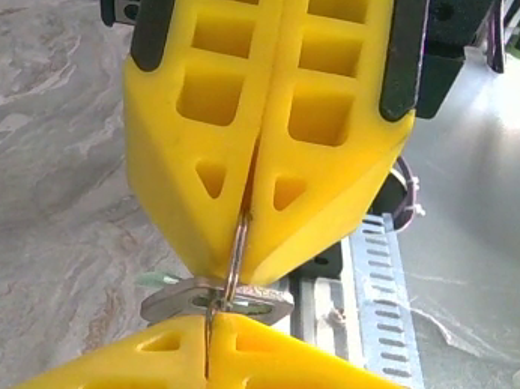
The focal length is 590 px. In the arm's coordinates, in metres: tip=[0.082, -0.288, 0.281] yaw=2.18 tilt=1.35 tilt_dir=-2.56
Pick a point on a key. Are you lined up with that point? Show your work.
Key: at (190, 296)
Going straight down, the gripper lands: below the image
Gap right in the image ≈ -0.003 m
Gap up in the image ≈ 0.008 m
Image right, in the arm's axes = (cos(yaw), sin(yaw)) = (cos(2.18), sin(2.18)) = (-0.572, 0.820)
Image up, in the arm's axes = (-sin(yaw), cos(yaw)) = (-0.820, -0.572)
Move = gap right × image right + gap up × image up = -0.003 × (-0.572, 0.820) + 0.008 × (-0.820, -0.572) = (-0.005, -0.007) m
New position = tip + move = (0.082, -0.288) + (-0.005, -0.007) = (0.077, -0.295) m
Distance to move = √((-0.005)² + (-0.007)²) = 0.009 m
Lined up (within 0.02 m)? 0.009 < 0.02, so yes
